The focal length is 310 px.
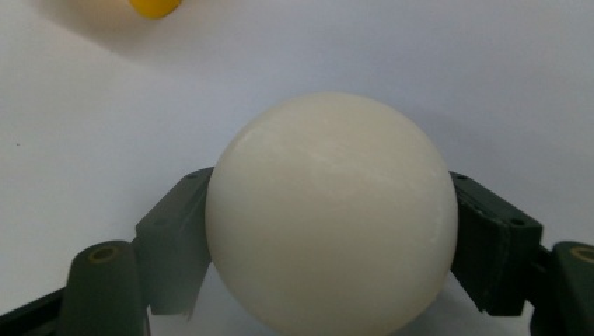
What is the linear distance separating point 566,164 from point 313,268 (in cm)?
11.3

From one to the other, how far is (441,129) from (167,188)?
0.386 feet

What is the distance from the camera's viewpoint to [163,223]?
2.65 inches

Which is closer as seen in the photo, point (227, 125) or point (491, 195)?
point (491, 195)

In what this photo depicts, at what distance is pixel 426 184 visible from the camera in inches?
2.66

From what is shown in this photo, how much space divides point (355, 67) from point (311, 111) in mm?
73

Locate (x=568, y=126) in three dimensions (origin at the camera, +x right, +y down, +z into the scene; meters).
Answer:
(0.106, -0.016, 0.118)

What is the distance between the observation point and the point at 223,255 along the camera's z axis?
7.2 centimetres

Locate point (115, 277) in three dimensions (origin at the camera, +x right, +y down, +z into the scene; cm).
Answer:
(-3.3, 2.0, 5.6)

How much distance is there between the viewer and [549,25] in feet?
0.422

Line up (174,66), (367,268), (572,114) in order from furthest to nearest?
(174,66) → (572,114) → (367,268)

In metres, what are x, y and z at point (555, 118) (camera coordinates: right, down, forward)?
(0.102, -0.020, 0.119)

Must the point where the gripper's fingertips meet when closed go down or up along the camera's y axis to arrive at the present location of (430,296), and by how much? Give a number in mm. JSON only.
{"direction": "down", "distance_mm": 21}

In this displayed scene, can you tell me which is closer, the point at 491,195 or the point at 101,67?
the point at 491,195

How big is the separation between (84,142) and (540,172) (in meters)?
0.195

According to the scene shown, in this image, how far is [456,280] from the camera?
0.108 metres

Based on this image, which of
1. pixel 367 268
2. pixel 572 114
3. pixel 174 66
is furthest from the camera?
pixel 174 66

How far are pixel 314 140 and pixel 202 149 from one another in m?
0.080

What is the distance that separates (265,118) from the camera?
0.244ft

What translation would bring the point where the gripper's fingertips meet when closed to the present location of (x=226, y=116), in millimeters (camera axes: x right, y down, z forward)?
(-40, -32, 24)

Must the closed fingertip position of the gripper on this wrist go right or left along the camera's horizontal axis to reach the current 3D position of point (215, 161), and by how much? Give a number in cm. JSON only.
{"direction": "left", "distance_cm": 4.4}

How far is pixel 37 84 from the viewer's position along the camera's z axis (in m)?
0.154

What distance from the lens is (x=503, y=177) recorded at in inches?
4.56

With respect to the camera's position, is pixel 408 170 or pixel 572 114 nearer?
pixel 408 170

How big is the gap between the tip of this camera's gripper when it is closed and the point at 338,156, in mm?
47

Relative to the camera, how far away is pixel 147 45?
0.152 metres

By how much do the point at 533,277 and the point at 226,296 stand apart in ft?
0.318
